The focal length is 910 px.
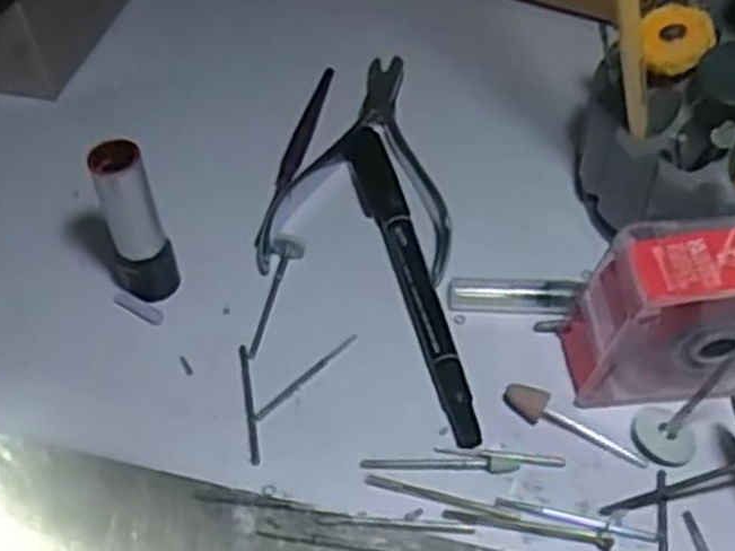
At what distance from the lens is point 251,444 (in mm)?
274

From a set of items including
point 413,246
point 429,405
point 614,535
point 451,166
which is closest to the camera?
point 614,535

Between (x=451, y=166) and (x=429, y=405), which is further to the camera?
(x=451, y=166)

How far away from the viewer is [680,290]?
242 mm

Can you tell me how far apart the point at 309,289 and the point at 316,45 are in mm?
150

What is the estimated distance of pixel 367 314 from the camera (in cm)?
30.4

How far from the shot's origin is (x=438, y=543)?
25.2cm

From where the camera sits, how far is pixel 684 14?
27.6 centimetres

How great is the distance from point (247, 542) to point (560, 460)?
9.4 centimetres

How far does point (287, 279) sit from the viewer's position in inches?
12.39

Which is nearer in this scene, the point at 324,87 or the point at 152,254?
the point at 152,254

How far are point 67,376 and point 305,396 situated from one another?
0.256 feet

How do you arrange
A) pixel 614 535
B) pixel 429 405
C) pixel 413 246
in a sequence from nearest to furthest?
pixel 614 535 < pixel 429 405 < pixel 413 246

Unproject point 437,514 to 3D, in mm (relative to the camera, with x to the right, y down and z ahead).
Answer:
(20, 68, 258)

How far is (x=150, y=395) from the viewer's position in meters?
0.287

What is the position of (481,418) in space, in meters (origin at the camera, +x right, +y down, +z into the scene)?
(0.035, 0.043, 0.275)

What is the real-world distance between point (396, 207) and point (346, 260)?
2.7cm

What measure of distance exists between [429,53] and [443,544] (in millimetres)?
234

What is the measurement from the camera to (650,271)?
249 mm

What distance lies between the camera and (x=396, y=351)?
0.294 m

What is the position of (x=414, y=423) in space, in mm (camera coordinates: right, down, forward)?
(14, 45, 276)

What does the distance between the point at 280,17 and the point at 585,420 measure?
0.822 ft

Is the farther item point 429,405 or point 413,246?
point 413,246
